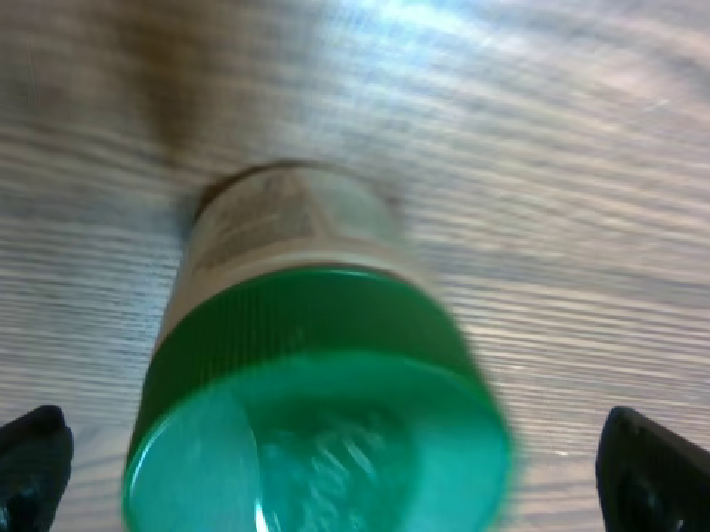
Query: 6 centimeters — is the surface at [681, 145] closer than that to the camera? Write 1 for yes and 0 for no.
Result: 0
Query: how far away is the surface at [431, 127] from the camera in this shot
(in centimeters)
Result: 13.8
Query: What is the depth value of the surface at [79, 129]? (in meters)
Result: 0.121
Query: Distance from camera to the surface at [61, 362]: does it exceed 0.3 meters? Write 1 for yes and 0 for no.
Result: 0
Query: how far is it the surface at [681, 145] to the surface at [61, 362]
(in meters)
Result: 0.209
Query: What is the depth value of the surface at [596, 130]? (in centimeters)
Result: 14.6
